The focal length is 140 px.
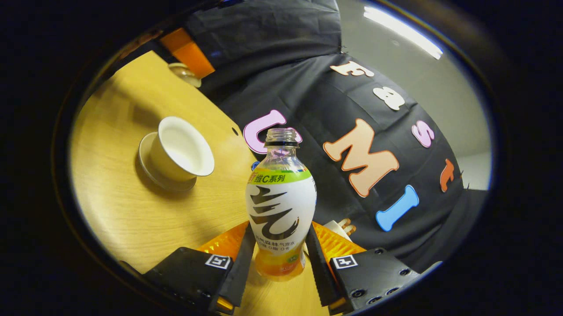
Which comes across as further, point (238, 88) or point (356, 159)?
point (238, 88)

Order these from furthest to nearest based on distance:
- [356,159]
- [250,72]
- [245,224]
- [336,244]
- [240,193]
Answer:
[250,72]
[356,159]
[240,193]
[245,224]
[336,244]

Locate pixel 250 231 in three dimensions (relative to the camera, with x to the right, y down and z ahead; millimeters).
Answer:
(-30, 76, 116)

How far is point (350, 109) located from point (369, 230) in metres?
0.81

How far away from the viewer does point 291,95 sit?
88.1 centimetres

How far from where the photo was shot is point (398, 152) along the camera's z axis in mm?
611

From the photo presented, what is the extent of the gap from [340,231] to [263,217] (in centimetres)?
42.6

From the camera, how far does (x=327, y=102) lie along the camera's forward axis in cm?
79.6

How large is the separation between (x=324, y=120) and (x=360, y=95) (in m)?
0.35

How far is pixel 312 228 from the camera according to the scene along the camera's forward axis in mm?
117

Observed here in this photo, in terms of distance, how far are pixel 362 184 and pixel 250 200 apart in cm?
69.7

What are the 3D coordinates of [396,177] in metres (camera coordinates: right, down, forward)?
(0.640, 0.105, 0.587)

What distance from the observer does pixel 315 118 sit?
0.79 m

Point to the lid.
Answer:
(184,72)

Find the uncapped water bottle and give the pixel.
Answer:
(280, 206)

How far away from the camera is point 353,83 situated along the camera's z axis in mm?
783

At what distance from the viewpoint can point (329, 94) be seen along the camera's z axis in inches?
31.75

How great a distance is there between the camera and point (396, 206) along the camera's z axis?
0.55m

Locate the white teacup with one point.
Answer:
(182,149)

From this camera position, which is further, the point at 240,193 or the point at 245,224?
the point at 240,193
